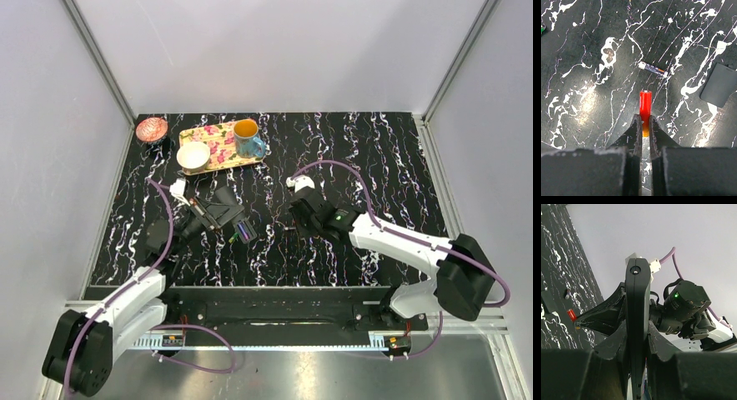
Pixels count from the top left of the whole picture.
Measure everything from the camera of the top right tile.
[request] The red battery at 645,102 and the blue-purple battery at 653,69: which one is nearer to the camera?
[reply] the red battery
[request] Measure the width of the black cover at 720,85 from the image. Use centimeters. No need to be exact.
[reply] 4 centimeters
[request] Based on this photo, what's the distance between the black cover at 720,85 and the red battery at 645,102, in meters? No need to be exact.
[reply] 0.14 meters
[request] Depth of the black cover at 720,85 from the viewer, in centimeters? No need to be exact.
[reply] 23 centimeters
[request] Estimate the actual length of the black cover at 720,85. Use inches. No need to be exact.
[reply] 2 inches
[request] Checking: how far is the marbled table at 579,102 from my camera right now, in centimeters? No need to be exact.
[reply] 25 centimeters
